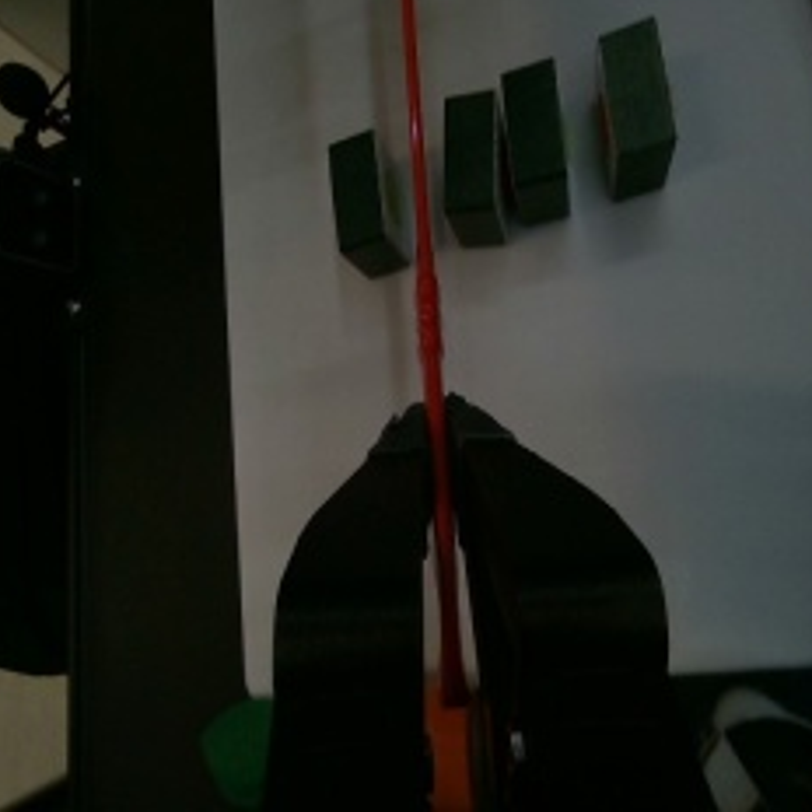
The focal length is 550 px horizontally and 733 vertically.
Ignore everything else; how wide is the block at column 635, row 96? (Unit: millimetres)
roughly 23 millimetres
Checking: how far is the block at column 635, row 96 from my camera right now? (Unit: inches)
roughly 7.6 inches
